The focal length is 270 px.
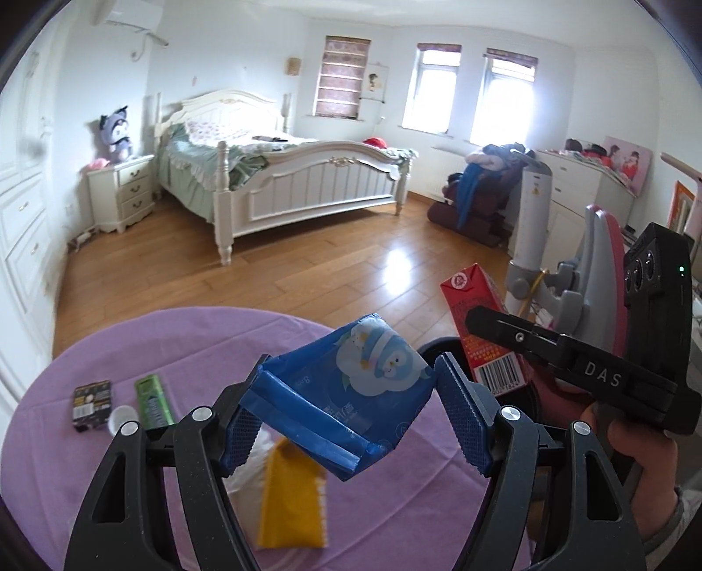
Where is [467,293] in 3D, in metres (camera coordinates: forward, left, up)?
(0.173, -0.078, 0.000)

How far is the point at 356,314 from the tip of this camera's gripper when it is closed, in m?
1.127

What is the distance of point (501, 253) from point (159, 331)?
8.873 ft

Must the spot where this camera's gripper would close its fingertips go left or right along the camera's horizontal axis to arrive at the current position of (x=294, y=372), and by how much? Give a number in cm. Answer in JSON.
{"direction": "left", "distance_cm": 2.0}

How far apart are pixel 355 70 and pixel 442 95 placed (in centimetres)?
135.7

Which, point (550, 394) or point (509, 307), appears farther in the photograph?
point (509, 307)

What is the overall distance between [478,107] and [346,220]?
2.327 m

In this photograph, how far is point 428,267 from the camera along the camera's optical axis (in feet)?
5.891

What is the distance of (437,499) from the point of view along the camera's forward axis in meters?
0.173

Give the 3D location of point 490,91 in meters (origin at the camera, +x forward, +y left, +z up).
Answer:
(2.346, -1.717, 2.517)

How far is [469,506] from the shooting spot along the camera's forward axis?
0.164m

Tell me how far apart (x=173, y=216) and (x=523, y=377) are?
2673 millimetres

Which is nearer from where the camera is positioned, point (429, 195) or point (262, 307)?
point (262, 307)

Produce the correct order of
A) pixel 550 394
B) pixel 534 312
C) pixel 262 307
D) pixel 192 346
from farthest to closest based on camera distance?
pixel 534 312, pixel 262 307, pixel 550 394, pixel 192 346

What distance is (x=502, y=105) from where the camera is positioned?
7.628 feet

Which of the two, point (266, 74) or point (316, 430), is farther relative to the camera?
point (266, 74)

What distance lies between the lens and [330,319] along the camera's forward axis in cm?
119.7

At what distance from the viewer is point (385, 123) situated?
11.088ft

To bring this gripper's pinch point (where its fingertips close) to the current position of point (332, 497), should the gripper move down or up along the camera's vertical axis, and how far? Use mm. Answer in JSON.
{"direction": "down", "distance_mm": 131}

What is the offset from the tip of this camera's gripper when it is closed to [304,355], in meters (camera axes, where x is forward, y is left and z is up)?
(-0.035, 0.017, 0.012)

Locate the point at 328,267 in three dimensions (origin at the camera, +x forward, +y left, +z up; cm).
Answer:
(159.0, 13.9, 15.1)

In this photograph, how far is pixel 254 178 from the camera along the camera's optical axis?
1.367 meters

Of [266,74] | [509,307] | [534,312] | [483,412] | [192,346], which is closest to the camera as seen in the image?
[483,412]

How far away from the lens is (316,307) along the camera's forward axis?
49.54 inches

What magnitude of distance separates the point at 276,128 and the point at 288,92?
0.612 metres

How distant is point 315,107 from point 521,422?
4346 mm

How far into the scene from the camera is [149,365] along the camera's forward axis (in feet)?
0.769
